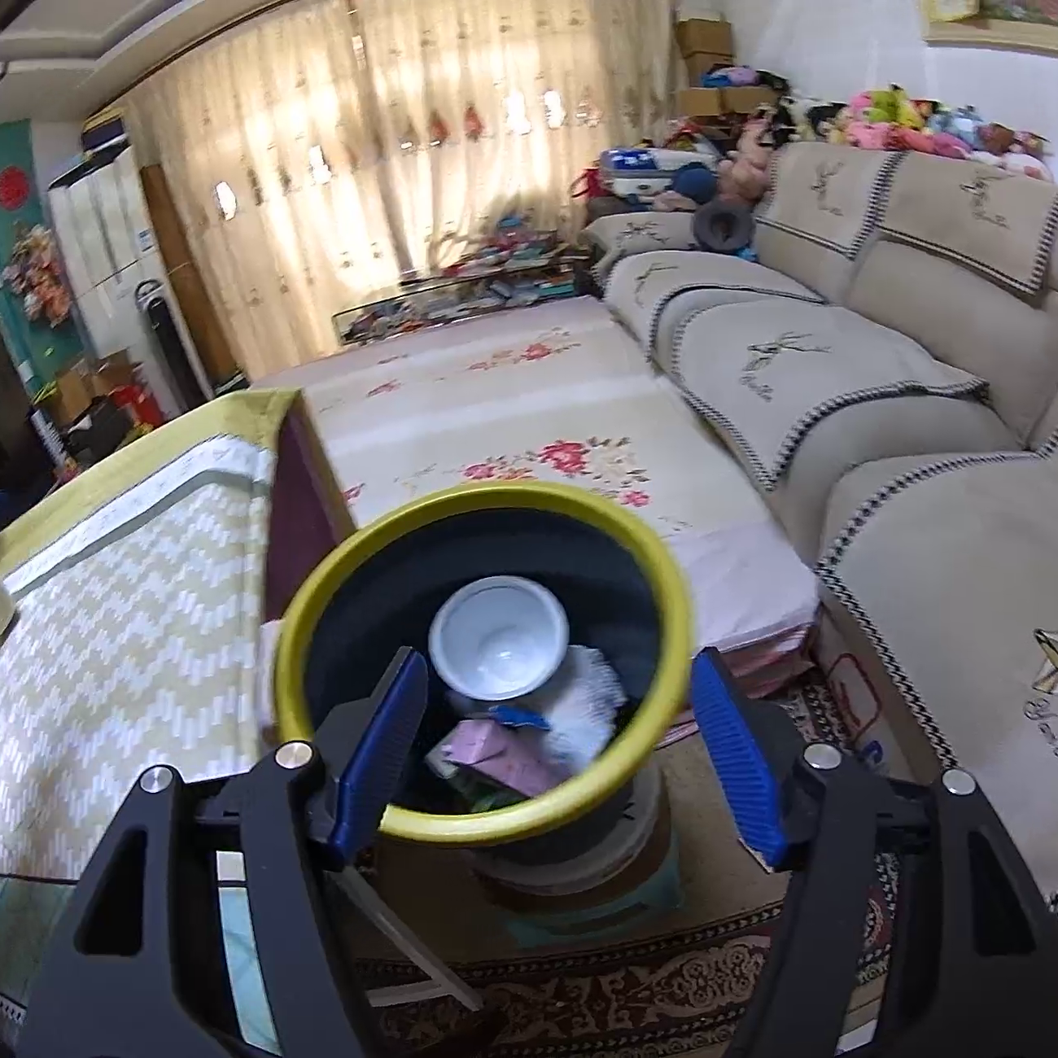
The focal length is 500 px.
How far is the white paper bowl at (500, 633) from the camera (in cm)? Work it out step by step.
Real size ≈ 9.1 cm
Edges: (479, 580), (517, 695)
Size in the image = √((517 - 479)² + (695 - 580)²) = 121 px
Depth = focal length × real size / size in the image = 500 × 9.1 / 121 = 37.6 cm
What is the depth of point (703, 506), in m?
1.035
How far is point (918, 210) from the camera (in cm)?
87.2
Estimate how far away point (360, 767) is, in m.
0.074
